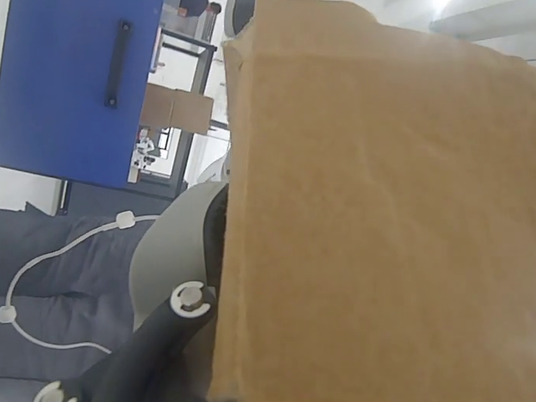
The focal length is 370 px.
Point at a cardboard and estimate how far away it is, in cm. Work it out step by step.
Position in the image: (166, 107)
Opposite edges: (173, 127), (181, 90)
Size in pixels = √((181 - 173)² + (127 - 90)²) = 38 px
Actual size ≈ 7.7 cm
Depth = focal length × actual size / size in pixels = 370 × 7.7 / 38 = 75.0 cm
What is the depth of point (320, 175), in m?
0.08
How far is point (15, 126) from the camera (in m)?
0.55
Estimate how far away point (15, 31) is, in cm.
52.7
